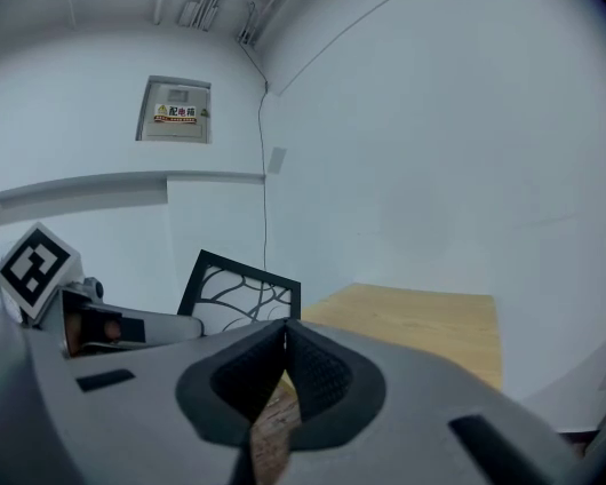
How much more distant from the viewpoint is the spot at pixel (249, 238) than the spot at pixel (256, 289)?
88.3 centimeters.
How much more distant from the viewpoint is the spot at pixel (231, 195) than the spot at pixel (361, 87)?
39.9 centimeters.
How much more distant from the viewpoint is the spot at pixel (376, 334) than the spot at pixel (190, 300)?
24.5 centimeters.
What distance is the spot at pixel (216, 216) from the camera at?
96.6 centimeters.
